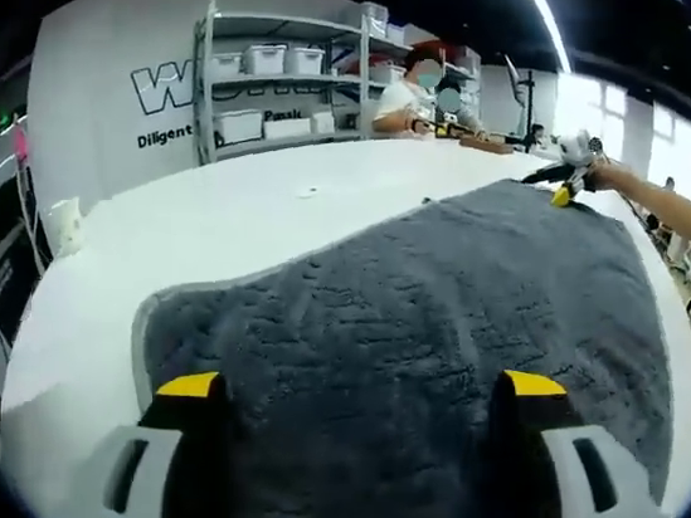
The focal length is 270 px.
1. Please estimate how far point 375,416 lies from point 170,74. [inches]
about 106.9 in
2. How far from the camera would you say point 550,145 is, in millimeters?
about 2652 mm
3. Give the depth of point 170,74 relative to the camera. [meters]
about 1.530 m
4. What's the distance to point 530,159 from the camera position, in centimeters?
about 115.1 cm
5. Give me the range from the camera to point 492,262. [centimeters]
about 21.2 cm
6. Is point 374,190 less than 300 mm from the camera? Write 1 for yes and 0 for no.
0
